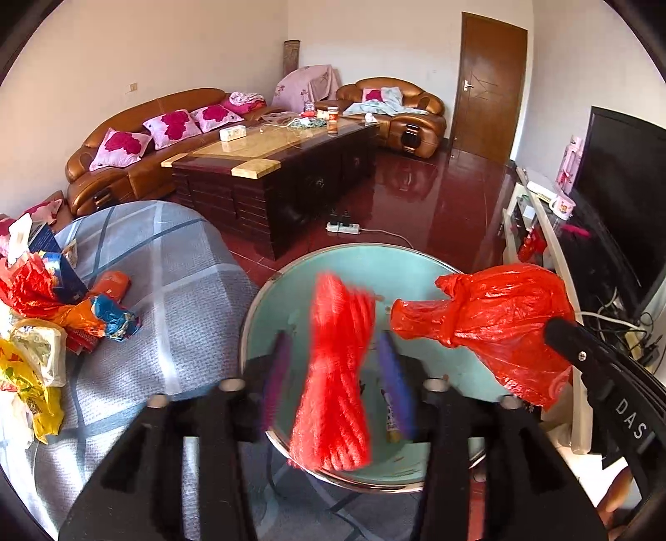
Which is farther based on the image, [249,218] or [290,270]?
[249,218]

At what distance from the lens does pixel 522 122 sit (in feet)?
7.418

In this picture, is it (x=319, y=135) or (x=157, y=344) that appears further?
(x=319, y=135)

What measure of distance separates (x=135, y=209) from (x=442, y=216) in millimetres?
1603

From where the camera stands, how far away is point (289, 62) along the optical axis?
3038mm

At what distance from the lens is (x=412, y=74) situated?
2546mm

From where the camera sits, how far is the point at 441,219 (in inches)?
58.83

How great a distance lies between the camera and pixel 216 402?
0.068 metres

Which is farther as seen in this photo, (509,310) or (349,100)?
(349,100)

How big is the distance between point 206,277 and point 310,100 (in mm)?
3477

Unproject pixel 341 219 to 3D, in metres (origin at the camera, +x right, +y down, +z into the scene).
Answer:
(0.042, -0.291, 1.348)

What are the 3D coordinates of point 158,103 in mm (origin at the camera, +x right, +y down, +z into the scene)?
(-1737, -1684, 1670)

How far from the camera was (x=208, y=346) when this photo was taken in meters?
0.152

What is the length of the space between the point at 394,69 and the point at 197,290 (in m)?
3.800

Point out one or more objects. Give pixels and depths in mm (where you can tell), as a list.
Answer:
- round glass table (291,287)
- dark coffee table (275,175): 942 mm
- power strip (342,227): 1307 mm
- red mesh bag (337,366)

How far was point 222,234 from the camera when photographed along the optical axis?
4.121ft

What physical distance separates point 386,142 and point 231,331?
8.685 ft

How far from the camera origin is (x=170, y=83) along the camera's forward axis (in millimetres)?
1790
